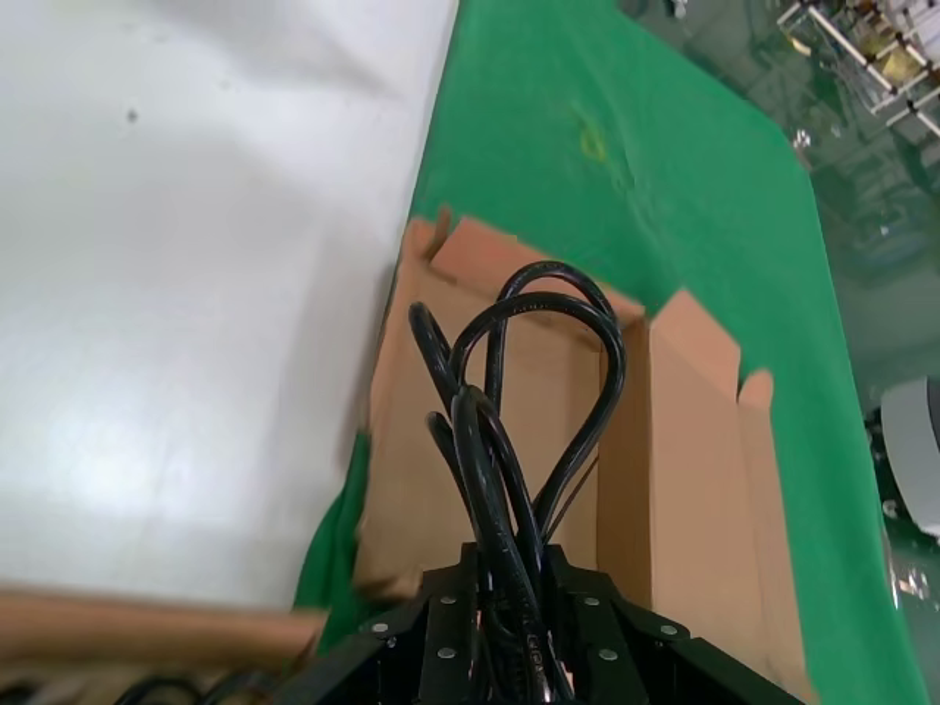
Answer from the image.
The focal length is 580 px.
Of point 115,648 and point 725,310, point 115,648 is higher.
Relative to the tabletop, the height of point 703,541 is 3 cm.
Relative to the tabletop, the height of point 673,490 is 4 cm.
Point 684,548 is 4 cm above the tabletop.
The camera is 34 cm above the tabletop.
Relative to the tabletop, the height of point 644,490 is 4 cm.
